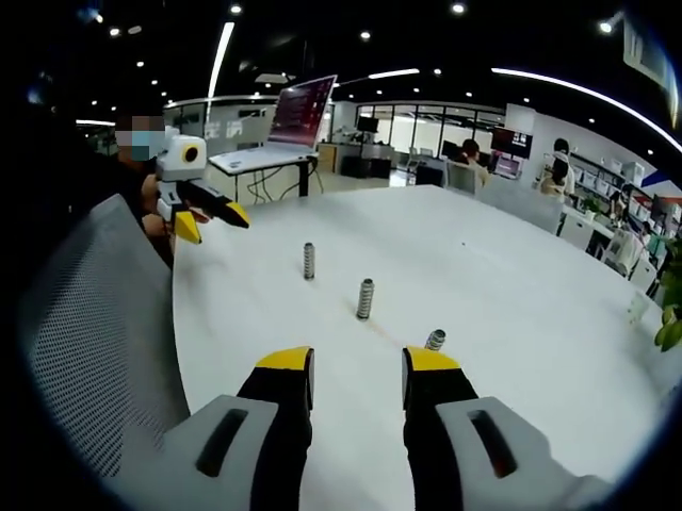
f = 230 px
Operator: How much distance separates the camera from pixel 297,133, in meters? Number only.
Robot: 0.605
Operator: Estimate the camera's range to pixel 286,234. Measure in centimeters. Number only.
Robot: 47.1
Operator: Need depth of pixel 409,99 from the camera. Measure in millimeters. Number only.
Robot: 4796
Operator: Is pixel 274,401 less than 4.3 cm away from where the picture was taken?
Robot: No
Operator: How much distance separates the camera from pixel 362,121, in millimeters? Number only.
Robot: 4491
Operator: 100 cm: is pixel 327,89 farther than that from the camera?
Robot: No
